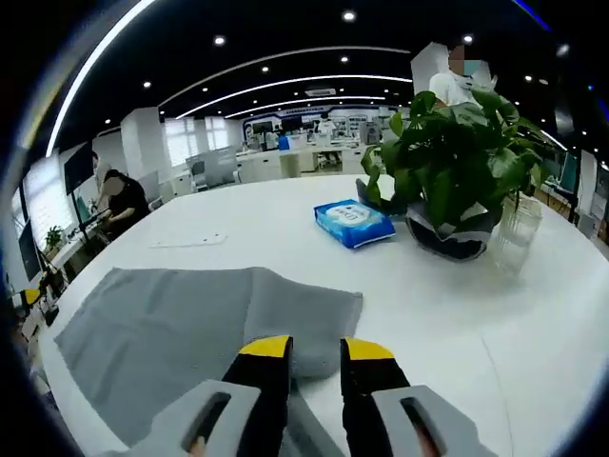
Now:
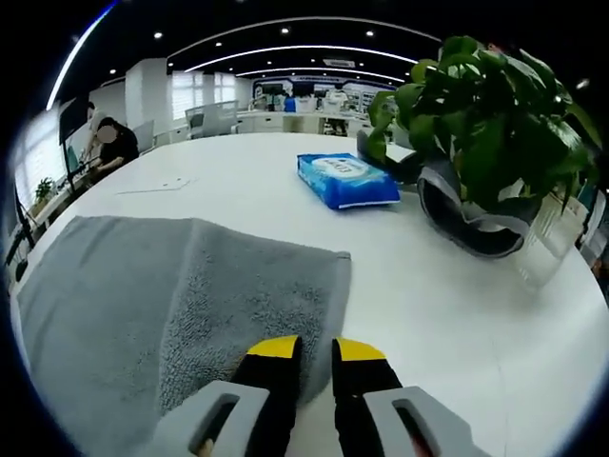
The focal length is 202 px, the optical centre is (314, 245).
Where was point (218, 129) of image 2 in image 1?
[219, 175]
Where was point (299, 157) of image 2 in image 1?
[315, 209]
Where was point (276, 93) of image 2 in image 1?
[266, 131]
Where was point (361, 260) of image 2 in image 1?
[374, 280]
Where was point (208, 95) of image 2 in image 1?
[202, 140]
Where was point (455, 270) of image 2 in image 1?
[439, 275]
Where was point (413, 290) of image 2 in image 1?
[410, 293]
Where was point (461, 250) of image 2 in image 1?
[444, 260]
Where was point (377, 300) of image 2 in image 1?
[388, 302]
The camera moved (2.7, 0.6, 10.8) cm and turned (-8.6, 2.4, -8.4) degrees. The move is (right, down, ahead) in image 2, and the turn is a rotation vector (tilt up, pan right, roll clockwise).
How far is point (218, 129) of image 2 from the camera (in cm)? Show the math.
Same point in image 1: (219, 175)
Lens distortion: too large to triangulate
Depth ≈ 181.1 cm
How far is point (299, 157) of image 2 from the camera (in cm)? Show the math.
Same point in image 1: (315, 209)
Lens distortion: too large to triangulate
Depth ≈ 33.5 cm
